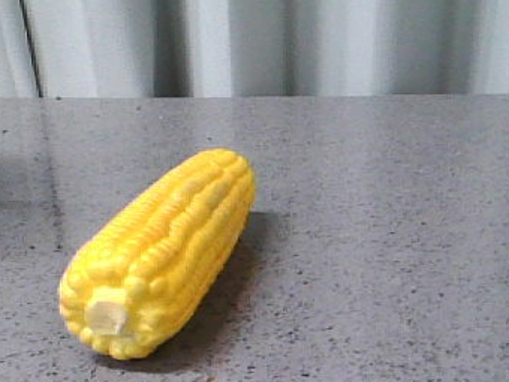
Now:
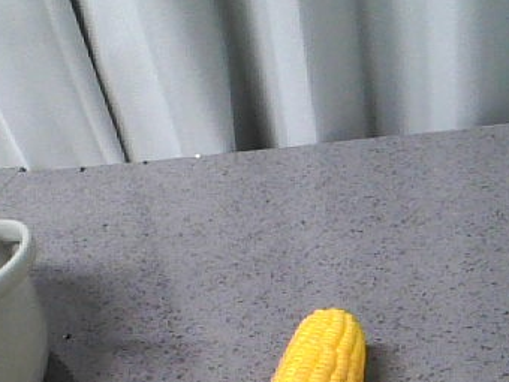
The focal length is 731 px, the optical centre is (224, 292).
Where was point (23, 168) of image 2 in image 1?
out of view
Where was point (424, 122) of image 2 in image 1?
[339, 87]
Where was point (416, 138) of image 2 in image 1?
[330, 98]
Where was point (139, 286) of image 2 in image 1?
[30, 168]
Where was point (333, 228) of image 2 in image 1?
[239, 143]
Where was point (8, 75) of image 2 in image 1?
out of view
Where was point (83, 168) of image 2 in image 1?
out of view
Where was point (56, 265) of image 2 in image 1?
out of view
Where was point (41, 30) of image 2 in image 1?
out of view
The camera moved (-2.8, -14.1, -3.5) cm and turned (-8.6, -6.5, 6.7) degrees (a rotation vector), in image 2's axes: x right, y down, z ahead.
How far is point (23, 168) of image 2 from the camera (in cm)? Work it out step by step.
Match in image 1: out of view, so can't triangulate
Depth by eye ≈ 73.6 cm
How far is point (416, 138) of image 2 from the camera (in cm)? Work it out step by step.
Match in image 1: (330, 98)
Lens distortion: small
Corrected for the turn = (330, 98) rotated by (8.6, 6.5, -6.7) degrees = (393, -48)
Parallax in y = -48 - 138 = -186 px
Pixels from centre = -48 - 292 = -340 px
Depth = (focal length × move down - pixels from centre × move ahead) / parallax = (731 × (-14.1) - (-340) × (-3.5)) / (-186) = (-10307.1 - 1190) / (-186) = -11497.1 / (-186) = 61.8 cm
